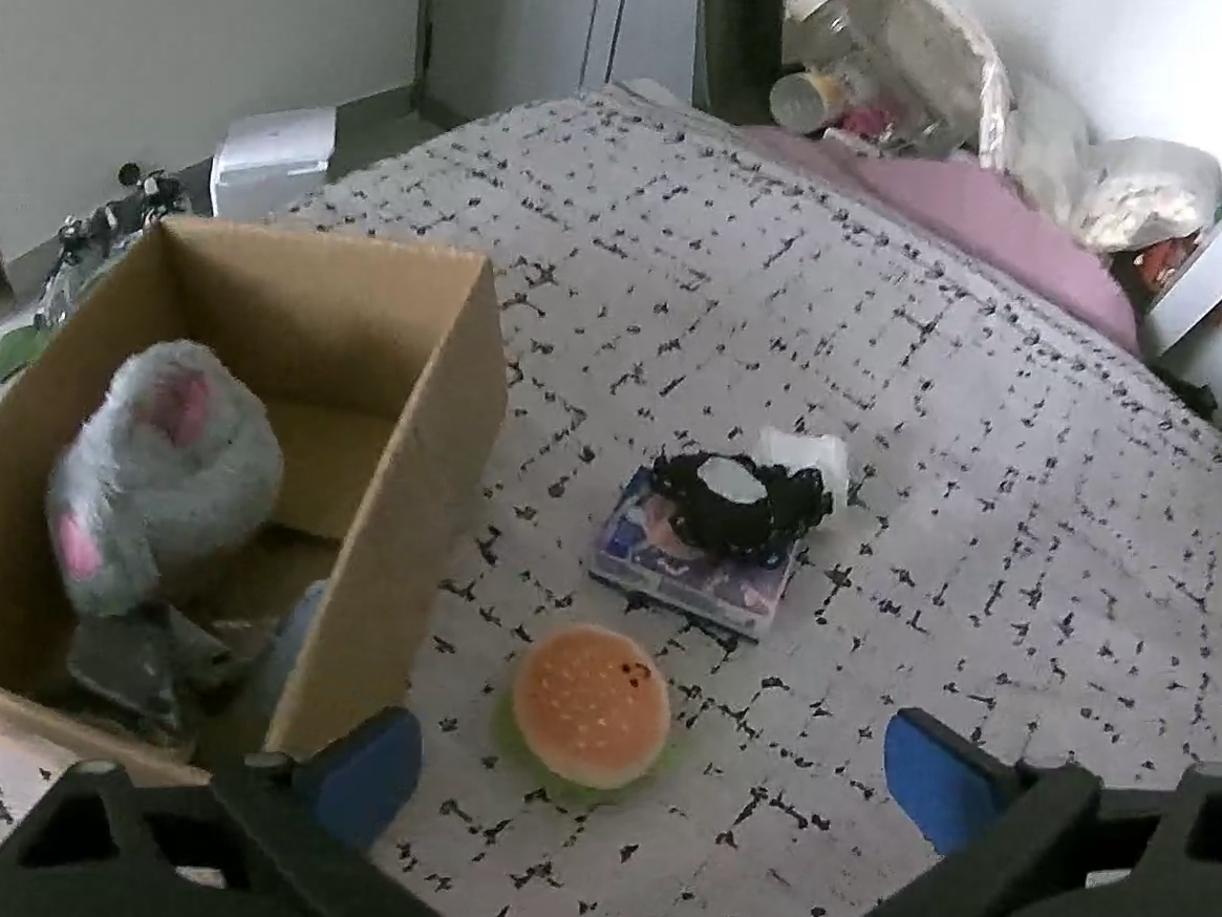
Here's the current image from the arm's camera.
Is the plush burger small enough across to fit a 4 inches opening?
[A] Yes
[B] No
[A] Yes
Need the closer of the pink pillow and the plush burger to the camera.
[A] the pink pillow
[B] the plush burger
[B] the plush burger
Which of the two, the cardboard box or the tissue pack, is further from the camera?
[A] the tissue pack
[B] the cardboard box
[A] the tissue pack
What is the Euclidean distance between the cardboard box located at (410, 483) and the patterned bedspread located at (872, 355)?
[A] 20.0 inches
[B] 37.3 inches
[C] 69.3 inches
[D] 10.8 inches
[D] 10.8 inches
